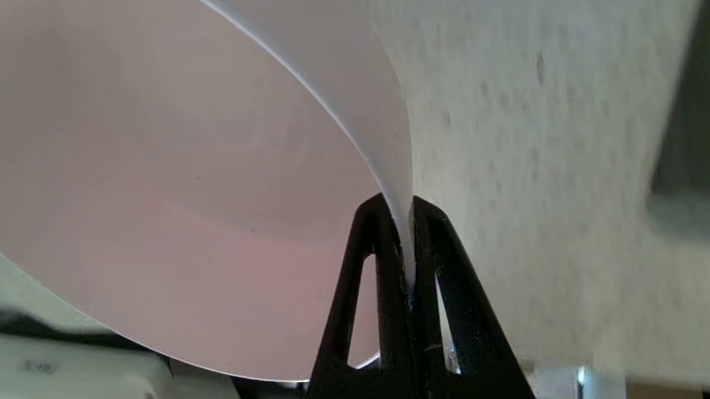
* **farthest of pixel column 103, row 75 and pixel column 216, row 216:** pixel column 216, row 216
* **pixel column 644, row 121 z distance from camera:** 0.156 metres
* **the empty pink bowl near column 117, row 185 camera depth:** 0.173 metres
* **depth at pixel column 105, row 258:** 0.170 metres
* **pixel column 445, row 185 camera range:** 0.187 metres
